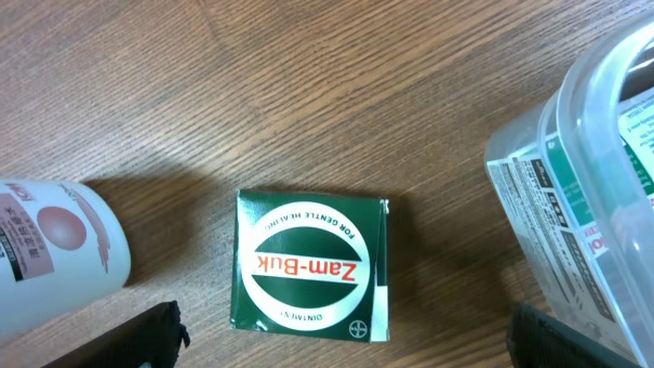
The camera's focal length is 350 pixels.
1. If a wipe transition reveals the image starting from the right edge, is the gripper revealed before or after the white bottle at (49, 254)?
before
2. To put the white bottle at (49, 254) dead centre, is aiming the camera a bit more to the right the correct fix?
no
